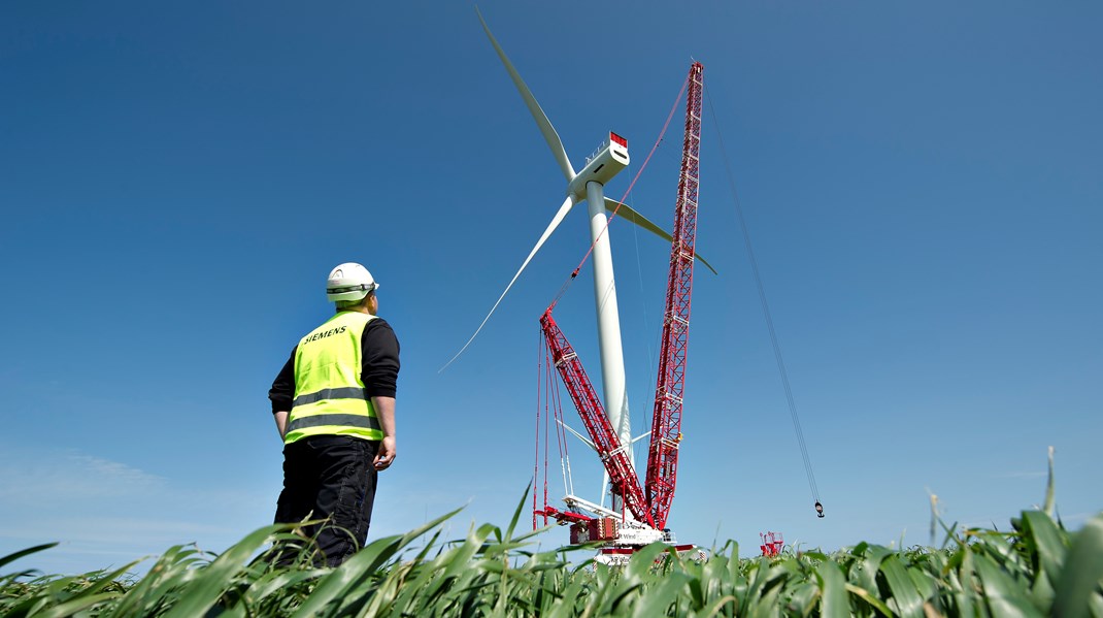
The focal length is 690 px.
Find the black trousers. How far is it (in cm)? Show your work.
Position in the image: (330, 492)
Opposite edges: (325, 436), (335, 565)
Span in pixels = sqrt((335 - 325)^2 + (565 - 436)^2) = 129 px
Physical span: about 71.3 cm
Distance = focal length * physical span / span in pixels = 690 * 71.3 / 129 = 381.4 cm
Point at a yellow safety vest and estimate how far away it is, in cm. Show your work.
Position in the image: (332, 383)
Opposite edges: (328, 434), (337, 314)
Span in pixels = sqrt((337 - 328)^2 + (434 - 314)^2) = 120 px
Physical span: about 70.2 cm
Distance = focal length * physical span / span in pixels = 690 * 70.2 / 120 = 403.6 cm
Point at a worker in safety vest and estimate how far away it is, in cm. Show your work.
Position in the image: (336, 417)
Opposite edges: (321, 560), (355, 265)
Span in pixels = sqrt((355 - 321)^2 + (560 - 265)^2) = 297 px
Physical span: about 170.4 cm
Distance = focal length * physical span / span in pixels = 690 * 170.4 / 297 = 395.9 cm
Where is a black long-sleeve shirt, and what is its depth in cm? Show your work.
Position in the image: (369, 366)
Opposite edges: (268, 395), (397, 351)
Span in pixels = sqrt((397 - 268)^2 + (395 - 351)^2) = 136 px
Physical span: about 79.3 cm
Distance = focal length * physical span / span in pixels = 690 * 79.3 / 136 = 402.3 cm
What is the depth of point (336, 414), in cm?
387.7
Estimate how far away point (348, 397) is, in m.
3.927
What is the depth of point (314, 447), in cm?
381.7
